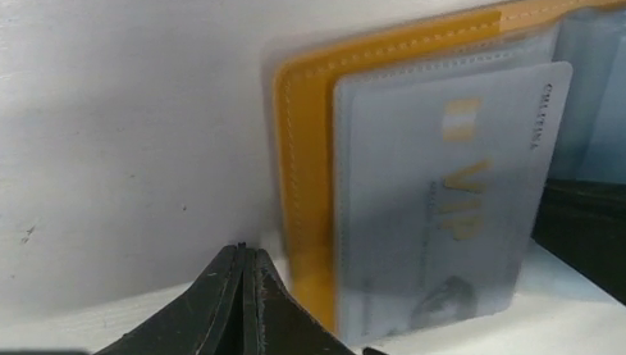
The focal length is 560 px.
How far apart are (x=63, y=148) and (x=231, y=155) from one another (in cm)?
3.8

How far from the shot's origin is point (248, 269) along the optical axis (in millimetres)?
120

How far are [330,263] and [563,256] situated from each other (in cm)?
6.9

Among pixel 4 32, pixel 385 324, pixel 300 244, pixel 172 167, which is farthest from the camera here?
pixel 385 324

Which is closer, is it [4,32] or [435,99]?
[4,32]

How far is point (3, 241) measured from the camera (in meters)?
0.12

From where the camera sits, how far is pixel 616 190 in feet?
0.49

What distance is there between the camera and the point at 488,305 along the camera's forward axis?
0.582 ft

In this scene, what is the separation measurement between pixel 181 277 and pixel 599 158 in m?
0.12

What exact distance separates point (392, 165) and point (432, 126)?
0.53 inches

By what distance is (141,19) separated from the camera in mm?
109

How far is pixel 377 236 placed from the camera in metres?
0.15

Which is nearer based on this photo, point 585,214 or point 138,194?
point 138,194

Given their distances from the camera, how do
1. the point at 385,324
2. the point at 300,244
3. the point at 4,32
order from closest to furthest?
the point at 4,32
the point at 300,244
the point at 385,324

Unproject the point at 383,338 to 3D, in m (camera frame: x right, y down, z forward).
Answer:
(0.022, 0.051, 0.176)

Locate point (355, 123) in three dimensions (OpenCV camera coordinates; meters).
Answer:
(0.009, -0.012, 0.131)

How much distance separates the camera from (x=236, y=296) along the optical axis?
0.341 ft

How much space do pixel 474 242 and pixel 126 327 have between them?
10.0cm

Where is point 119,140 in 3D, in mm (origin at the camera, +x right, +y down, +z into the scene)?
(-43, -8, 120)

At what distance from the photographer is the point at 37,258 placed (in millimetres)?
127

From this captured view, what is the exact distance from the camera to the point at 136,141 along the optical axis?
121 millimetres

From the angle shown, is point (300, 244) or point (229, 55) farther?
point (300, 244)

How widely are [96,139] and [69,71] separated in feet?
0.05
